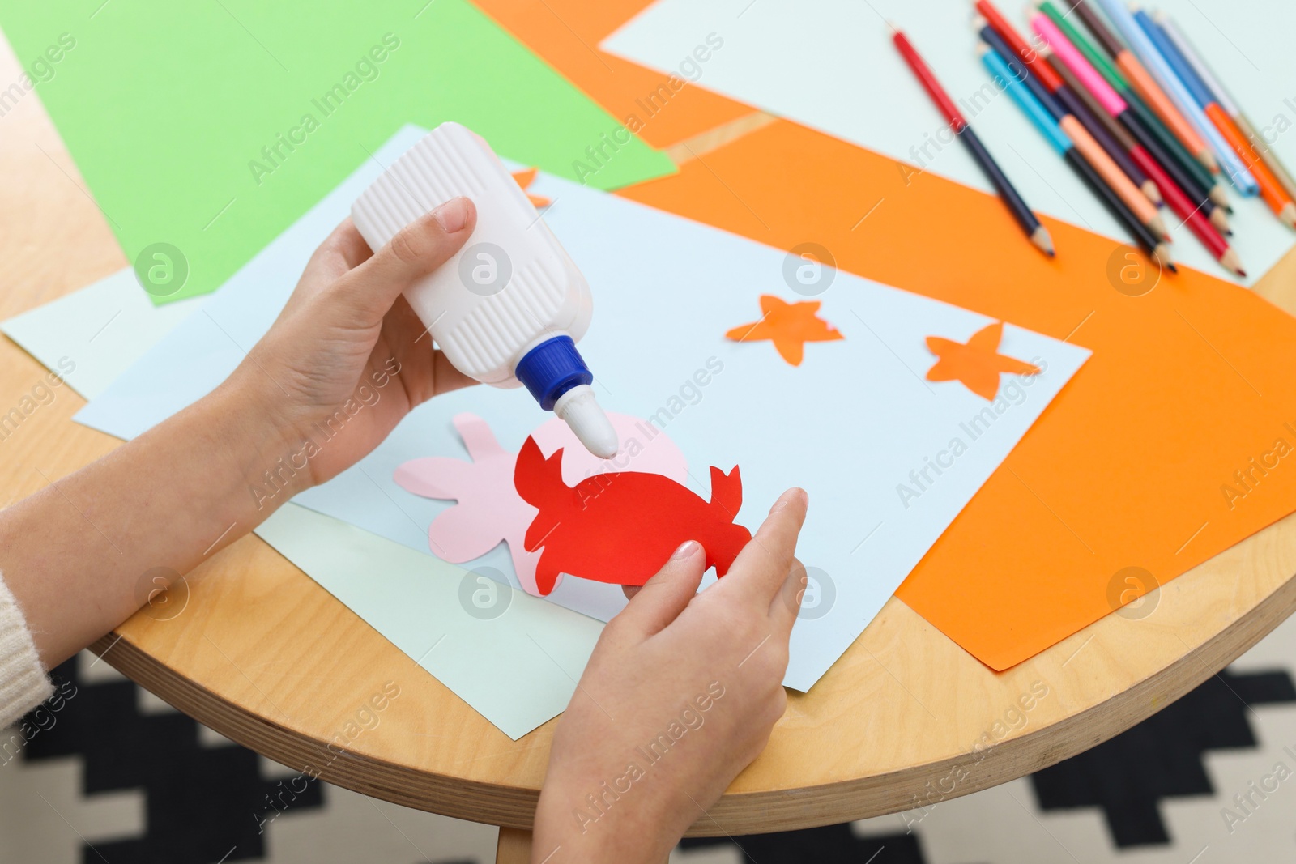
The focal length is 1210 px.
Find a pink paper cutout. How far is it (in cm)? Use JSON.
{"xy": [500, 496], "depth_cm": 33.9}
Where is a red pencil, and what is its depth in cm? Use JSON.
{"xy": [975, 146], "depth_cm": 40.9}
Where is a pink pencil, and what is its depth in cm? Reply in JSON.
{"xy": [1142, 138], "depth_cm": 40.0}
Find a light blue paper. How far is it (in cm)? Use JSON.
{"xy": [652, 369], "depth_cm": 36.1}
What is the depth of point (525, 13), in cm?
45.3
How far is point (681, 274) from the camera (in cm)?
38.1
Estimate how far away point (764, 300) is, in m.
0.37
